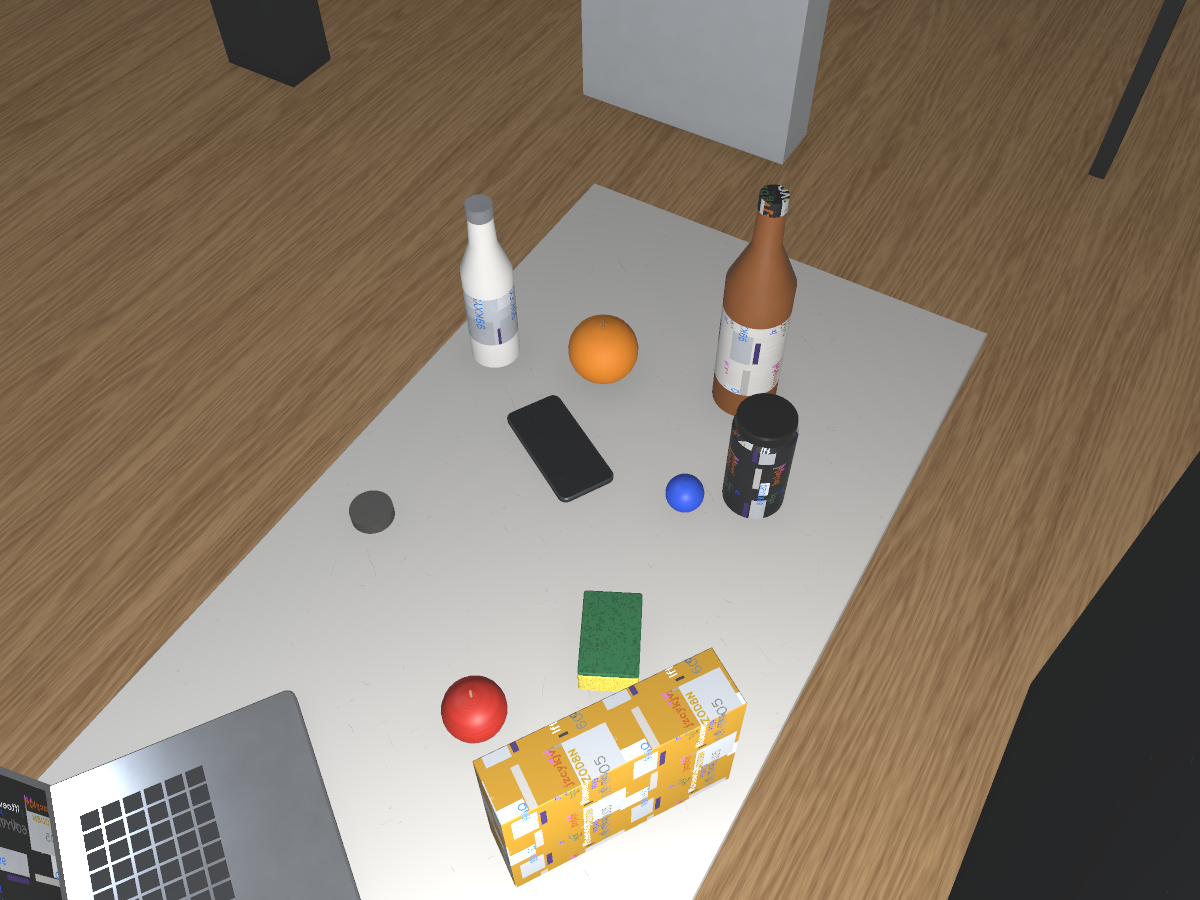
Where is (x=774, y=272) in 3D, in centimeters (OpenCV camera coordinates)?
(18.0, -18.3, 110.1)

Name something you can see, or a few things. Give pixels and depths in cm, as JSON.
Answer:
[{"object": "phone", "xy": [560, 448], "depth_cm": 122.8}, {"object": "bottle", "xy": [756, 308], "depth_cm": 112.2}]

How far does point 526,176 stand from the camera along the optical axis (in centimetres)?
267.7

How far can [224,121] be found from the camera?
2.822 m

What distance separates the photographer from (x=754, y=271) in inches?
43.41

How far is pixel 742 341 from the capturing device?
116.6 cm

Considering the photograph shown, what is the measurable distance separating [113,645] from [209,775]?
1030 mm

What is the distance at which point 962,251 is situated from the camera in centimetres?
250.1

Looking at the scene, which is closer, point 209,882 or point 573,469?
point 209,882

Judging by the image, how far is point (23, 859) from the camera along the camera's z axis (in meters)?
0.898

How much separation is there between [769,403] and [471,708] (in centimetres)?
42.2

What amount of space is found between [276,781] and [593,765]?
0.337 m

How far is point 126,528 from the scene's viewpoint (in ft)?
6.707

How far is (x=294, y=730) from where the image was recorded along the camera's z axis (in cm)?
102.0

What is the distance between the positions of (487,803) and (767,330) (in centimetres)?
57.1

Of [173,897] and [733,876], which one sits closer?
[173,897]

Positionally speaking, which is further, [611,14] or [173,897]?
[611,14]

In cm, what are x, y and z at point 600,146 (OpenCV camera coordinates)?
(0.1, -78.0, 274.8)
